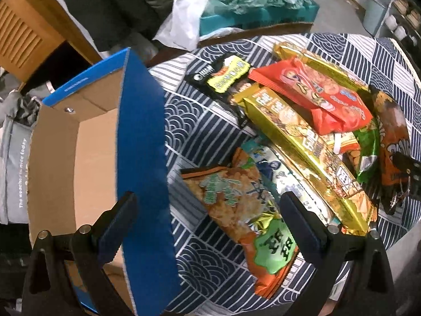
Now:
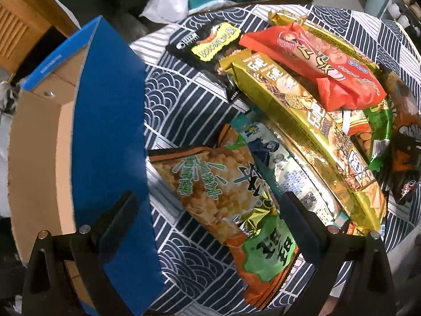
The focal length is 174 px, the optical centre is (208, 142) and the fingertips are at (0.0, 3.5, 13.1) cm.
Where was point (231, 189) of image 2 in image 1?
[245, 198]
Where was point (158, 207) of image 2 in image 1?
[178, 217]
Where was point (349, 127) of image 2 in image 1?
[340, 147]
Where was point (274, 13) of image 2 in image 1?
[278, 45]
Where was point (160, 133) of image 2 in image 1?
[181, 154]
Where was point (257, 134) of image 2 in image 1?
[263, 156]
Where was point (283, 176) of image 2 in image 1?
[284, 188]
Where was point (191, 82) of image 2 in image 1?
[207, 110]
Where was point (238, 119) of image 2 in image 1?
[248, 143]
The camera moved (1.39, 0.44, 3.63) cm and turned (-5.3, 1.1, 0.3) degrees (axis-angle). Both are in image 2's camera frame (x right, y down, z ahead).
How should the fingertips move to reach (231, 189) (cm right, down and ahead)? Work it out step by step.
Match in image 1: (245, 198)
Lens distortion: too large to triangulate
Depth ≈ 10.9 cm
Right of the camera = (x − centre x) × depth / focal length = (231 − 208) × 10.9 / 174 = 1.4 cm
Down from the camera = (y − centre y) × depth / focal length = (189 − 142) × 10.9 / 174 = 2.9 cm
From the fingertips = (right, down, depth) − fingertips = (1.4, 2.9, 10.9) − (0.0, 3.5, 13.1) = (1.4, -0.6, -2.2) cm
Between the fingers? maybe
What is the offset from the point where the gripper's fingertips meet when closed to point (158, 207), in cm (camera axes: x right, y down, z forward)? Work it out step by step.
Match in image 1: (178, 217)
Lens distortion: too large to triangulate
Depth ≈ 17.9 cm
Right of the camera ≈ -5.5 cm
Down from the camera ≈ 7.3 cm
From the fingertips = (right, down, depth) − fingertips = (-5.5, 7.3, 17.9) − (0.0, 3.5, 13.1) = (-5.5, 3.8, 4.8) cm
Between the fingers? no
